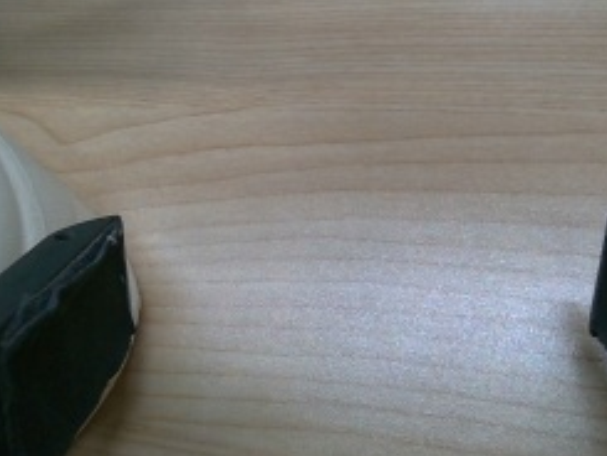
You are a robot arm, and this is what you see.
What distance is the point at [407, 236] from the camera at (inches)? 5.1 inches.
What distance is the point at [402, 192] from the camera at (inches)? 5.3 inches.
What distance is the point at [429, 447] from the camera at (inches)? 4.3 inches.
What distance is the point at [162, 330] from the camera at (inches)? 5.3 inches.
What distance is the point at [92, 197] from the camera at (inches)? 6.2 inches.
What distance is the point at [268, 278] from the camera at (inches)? 5.2 inches.
